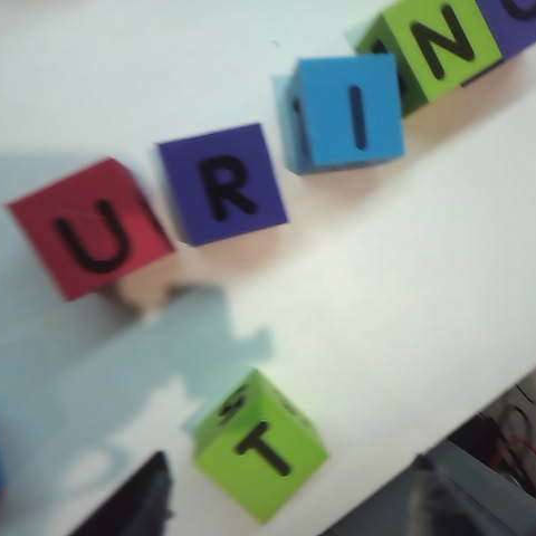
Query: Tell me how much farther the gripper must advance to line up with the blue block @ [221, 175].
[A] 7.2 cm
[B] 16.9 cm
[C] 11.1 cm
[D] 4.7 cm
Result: B
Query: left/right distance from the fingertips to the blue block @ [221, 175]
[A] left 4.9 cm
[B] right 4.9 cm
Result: A
